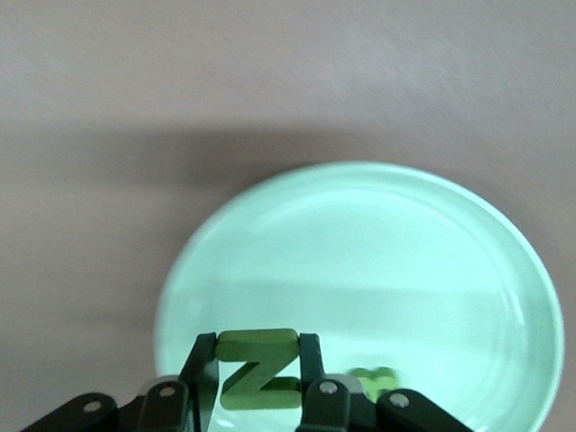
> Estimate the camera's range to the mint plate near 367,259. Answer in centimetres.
21.4 cm
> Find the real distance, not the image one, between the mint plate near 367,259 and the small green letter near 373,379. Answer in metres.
0.068 m
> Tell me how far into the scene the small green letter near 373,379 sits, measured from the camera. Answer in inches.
8.8 in
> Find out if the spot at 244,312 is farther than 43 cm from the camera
no
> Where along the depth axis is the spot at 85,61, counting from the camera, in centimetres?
20.0 cm
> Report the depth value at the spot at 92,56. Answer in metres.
0.199 m
